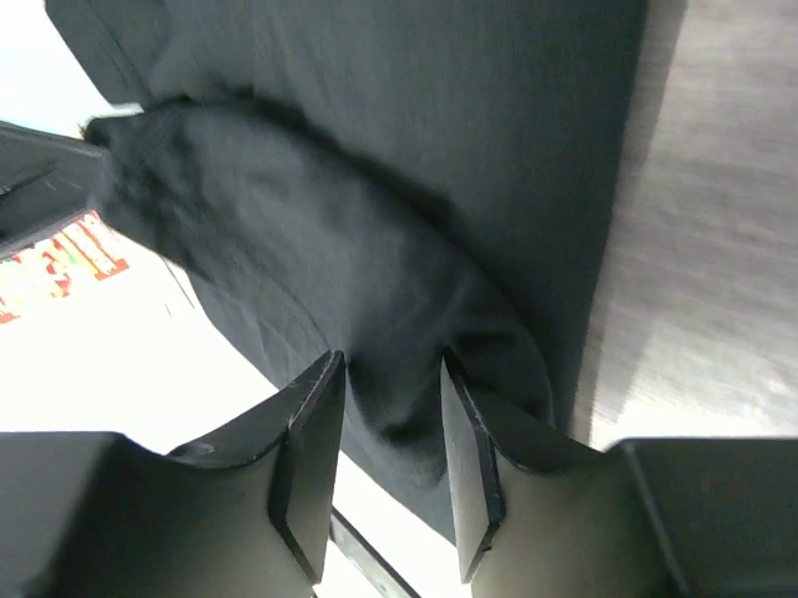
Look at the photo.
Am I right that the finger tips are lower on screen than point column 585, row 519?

No.

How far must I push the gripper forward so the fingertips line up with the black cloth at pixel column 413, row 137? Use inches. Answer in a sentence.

The black cloth at pixel column 413, row 137 is 1.2 inches ahead.

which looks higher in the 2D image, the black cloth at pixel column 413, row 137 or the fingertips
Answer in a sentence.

In the 2D image, the black cloth at pixel column 413, row 137 appears higher than the fingertips.

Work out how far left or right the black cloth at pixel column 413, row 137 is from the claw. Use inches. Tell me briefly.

0.2 inches right, approximately.

